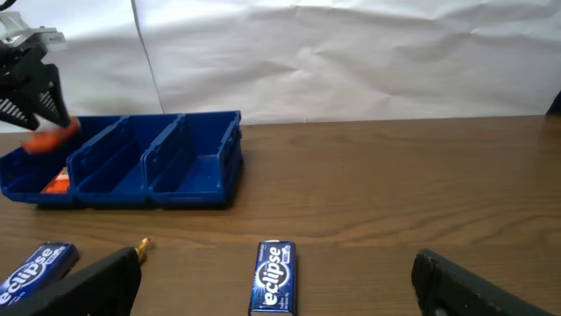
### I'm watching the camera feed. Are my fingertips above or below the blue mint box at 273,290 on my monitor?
Above

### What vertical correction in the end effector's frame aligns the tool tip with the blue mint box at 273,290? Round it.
Down: 14 cm

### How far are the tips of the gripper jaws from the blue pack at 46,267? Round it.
31 cm

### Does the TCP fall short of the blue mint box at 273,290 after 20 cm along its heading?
No

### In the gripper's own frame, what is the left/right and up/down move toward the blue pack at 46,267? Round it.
Left: 24 cm / down: 15 cm

